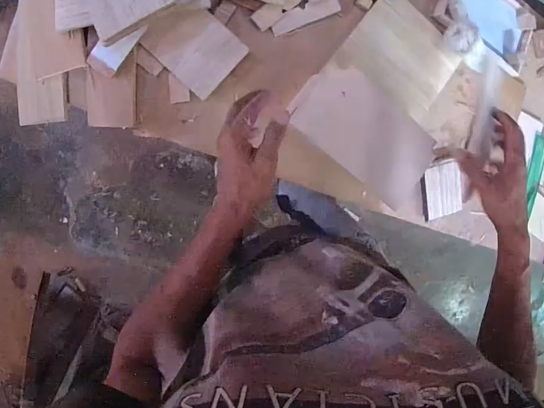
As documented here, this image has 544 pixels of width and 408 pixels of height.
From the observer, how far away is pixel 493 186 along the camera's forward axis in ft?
1.217

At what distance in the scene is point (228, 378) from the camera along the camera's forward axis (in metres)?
0.223

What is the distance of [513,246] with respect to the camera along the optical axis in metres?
0.355

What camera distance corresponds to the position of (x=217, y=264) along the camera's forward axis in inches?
15.21

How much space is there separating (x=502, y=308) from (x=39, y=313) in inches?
70.77

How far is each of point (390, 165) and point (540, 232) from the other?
52.7 cm

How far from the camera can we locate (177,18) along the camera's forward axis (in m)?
0.458

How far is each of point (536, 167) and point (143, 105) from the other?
0.788 meters

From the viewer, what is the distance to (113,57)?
45.3cm

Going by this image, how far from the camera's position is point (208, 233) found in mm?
386

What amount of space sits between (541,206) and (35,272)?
186.1 cm

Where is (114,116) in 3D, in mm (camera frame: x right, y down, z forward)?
(-242, -127, 501)

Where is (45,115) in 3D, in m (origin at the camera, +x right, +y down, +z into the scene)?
(-0.367, -0.130, 0.483)

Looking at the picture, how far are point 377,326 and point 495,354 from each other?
0.636 feet

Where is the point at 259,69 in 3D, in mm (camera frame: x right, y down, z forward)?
(-20, -210, 534)

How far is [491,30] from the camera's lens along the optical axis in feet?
1.783

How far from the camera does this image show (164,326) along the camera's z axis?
1.188 ft

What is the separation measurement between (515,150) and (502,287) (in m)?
0.169
